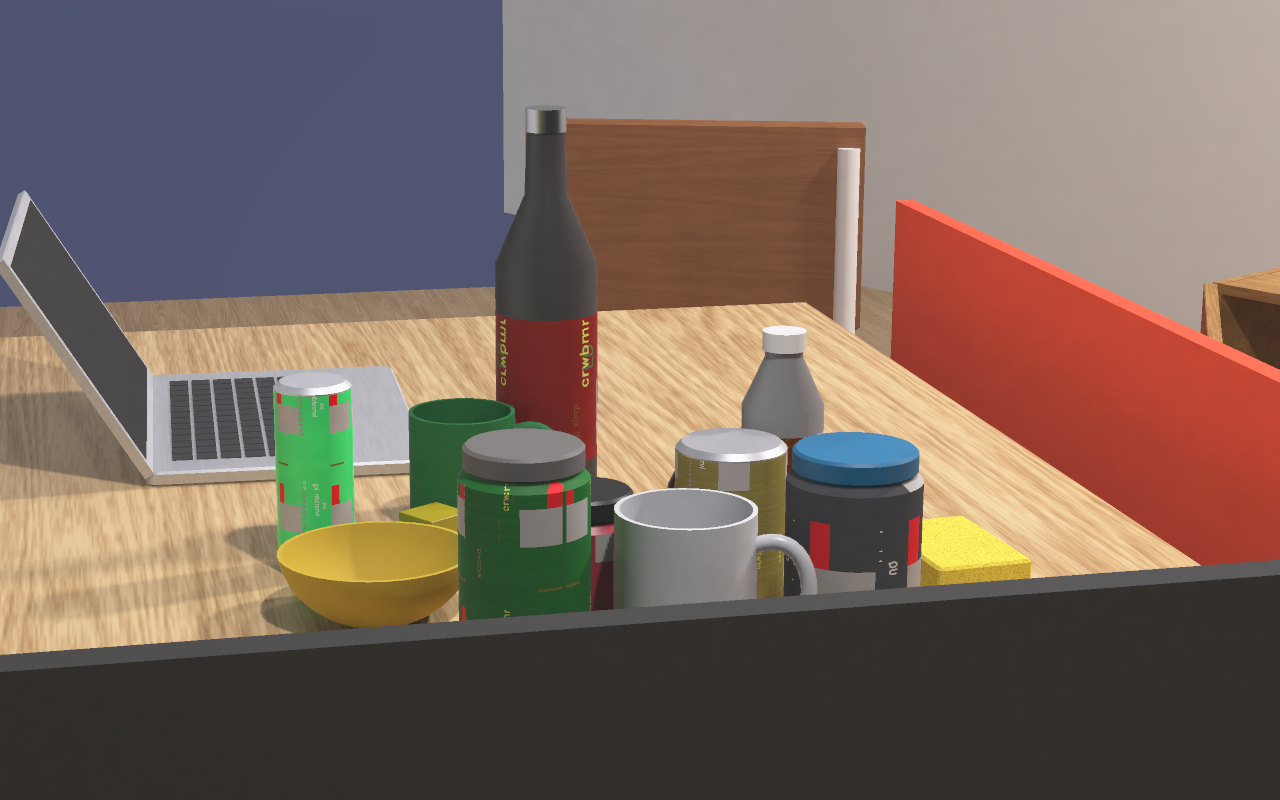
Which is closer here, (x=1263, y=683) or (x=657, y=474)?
(x=1263, y=683)

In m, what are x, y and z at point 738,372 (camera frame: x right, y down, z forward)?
(0.092, -0.026, 2.198)

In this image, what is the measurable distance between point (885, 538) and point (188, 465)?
65.0 cm

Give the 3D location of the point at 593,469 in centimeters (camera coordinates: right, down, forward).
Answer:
(-3.5, 5.2, 176.4)

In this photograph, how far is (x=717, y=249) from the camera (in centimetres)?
292.6

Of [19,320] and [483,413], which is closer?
[483,413]

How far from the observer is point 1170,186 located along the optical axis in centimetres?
540.6

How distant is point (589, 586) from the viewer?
4.540 ft

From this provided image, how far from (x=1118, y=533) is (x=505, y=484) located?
0.57 metres

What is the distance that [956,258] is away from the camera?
2.36m

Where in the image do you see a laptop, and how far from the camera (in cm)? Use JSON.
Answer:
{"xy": [179, 407], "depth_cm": 200.5}

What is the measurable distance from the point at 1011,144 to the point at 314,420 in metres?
4.35

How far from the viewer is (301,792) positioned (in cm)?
97.5

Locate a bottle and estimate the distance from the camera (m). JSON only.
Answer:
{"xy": [548, 296], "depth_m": 1.705}

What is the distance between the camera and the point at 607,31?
676.7cm

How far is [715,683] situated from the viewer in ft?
3.31

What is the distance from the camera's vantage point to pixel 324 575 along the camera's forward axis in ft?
5.12

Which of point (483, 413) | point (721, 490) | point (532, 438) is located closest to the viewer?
point (532, 438)

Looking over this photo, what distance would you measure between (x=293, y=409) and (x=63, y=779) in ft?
2.11
